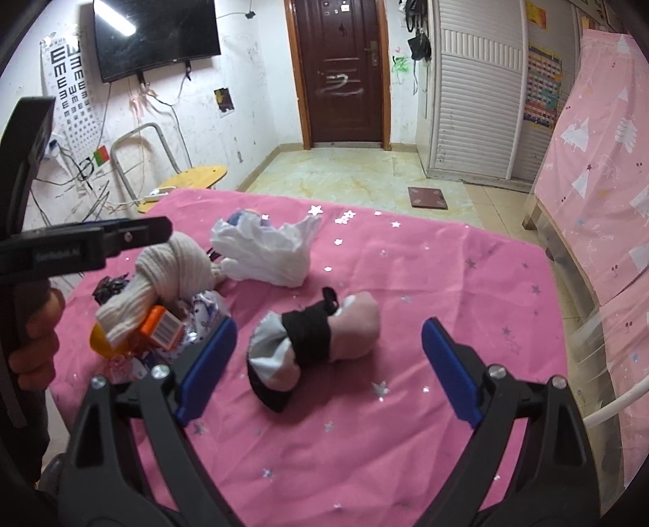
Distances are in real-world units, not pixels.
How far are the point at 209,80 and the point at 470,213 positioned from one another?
6.563ft

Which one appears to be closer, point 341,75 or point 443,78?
point 443,78

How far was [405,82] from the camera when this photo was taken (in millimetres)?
1822

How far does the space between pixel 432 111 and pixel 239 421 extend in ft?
6.42

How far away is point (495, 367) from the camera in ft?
0.21

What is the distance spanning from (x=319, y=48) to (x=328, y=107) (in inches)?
25.49

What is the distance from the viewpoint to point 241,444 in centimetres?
11.8

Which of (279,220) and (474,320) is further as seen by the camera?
(279,220)

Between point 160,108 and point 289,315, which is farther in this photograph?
point 160,108

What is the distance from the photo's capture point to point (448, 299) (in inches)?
7.29

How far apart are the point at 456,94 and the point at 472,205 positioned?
828mm

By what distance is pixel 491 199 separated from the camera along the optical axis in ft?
5.28

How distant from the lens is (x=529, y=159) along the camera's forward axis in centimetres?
150.3

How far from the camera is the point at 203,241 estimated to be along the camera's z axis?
268 millimetres

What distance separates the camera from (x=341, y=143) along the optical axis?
243.4 cm

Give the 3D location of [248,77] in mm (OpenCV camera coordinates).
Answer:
(-697, -1549, 1684)

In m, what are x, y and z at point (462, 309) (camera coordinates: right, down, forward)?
(0.107, 0.043, 0.177)

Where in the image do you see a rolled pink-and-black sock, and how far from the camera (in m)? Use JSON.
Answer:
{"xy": [321, 341], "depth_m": 0.139}
